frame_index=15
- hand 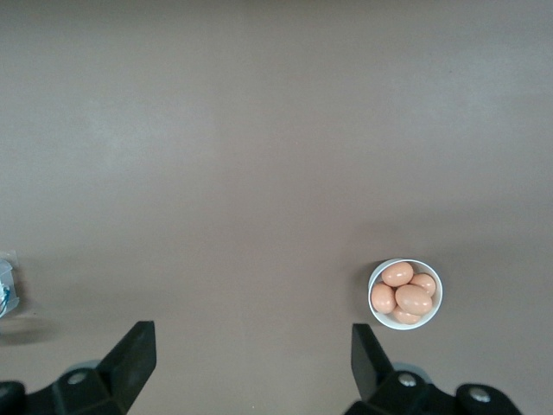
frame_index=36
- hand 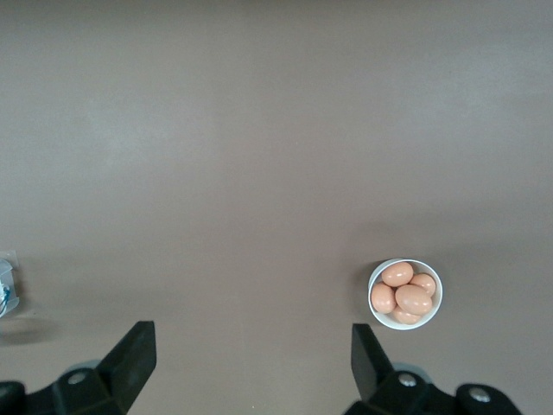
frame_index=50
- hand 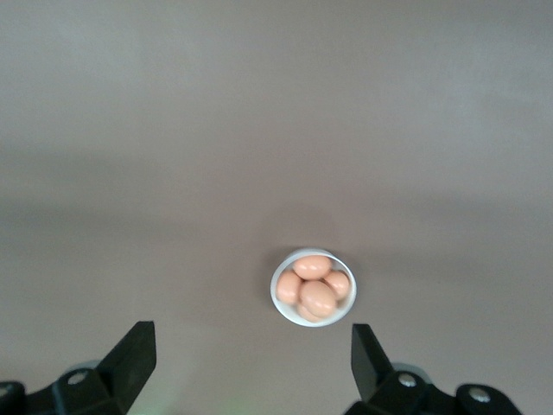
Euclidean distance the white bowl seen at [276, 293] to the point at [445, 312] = 28.0 centimeters
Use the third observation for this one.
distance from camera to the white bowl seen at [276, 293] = 48.5 centimeters
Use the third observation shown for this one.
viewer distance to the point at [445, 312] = 53.5 centimeters
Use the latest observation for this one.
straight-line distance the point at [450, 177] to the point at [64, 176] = 55.9 centimeters
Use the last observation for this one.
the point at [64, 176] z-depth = 48.6 centimeters
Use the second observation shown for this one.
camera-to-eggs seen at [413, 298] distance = 50.6 centimeters
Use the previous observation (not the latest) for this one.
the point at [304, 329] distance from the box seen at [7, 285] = 51.5 centimeters
